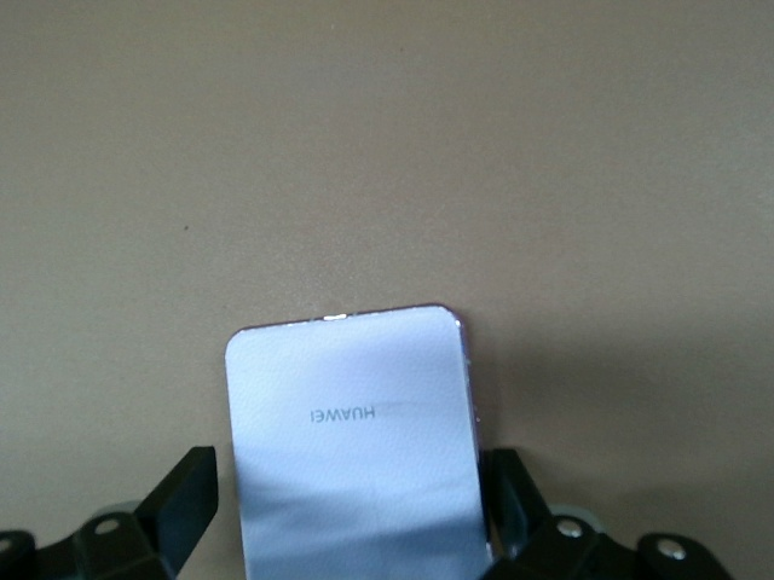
Q: How much higher or lower than the tool line is the phone at column 353, row 447, as seen by the wrist camera?
A: Up: 0.6 inches.
